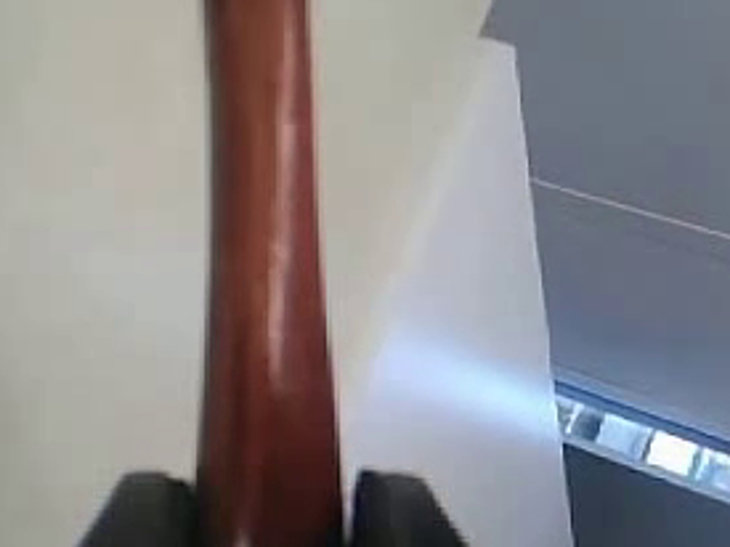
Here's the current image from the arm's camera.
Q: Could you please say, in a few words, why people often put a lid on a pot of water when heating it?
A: To make it boil faster
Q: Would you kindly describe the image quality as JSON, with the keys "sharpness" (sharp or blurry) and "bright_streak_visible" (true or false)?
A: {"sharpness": "blurry", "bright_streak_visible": true}
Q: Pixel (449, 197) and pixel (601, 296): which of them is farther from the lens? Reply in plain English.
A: That would be pixel (601, 296).
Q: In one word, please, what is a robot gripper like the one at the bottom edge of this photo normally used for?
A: Grasping
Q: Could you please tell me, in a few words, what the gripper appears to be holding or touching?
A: A glossy reddish-brown rod-like object
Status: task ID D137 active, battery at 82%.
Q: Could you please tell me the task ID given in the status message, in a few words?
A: Task ID D137
